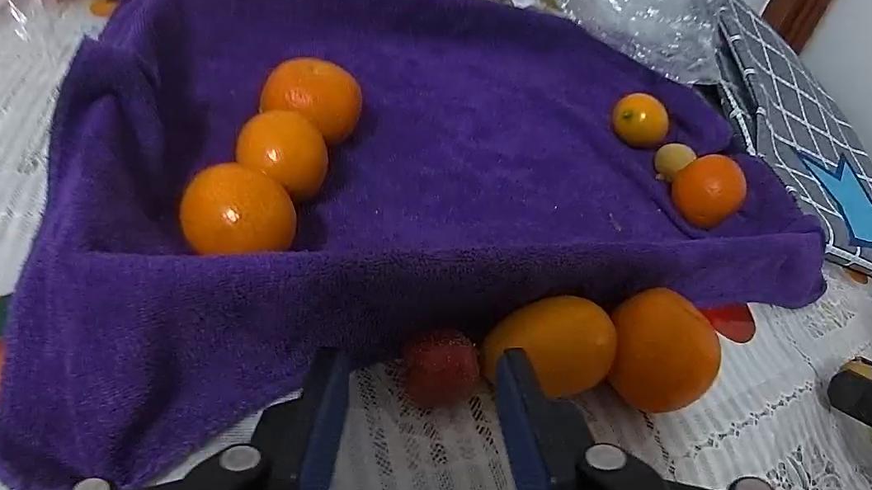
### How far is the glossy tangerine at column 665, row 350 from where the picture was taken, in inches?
Approximately 5.5in

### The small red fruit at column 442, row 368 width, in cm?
Approximately 2.2cm

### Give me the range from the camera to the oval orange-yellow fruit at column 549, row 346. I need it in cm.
Approximately 13.9cm

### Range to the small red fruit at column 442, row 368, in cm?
Approximately 13.2cm

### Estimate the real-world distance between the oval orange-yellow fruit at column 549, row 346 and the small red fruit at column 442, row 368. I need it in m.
Approximately 0.032m

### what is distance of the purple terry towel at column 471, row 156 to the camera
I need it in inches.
Approximately 8.9in

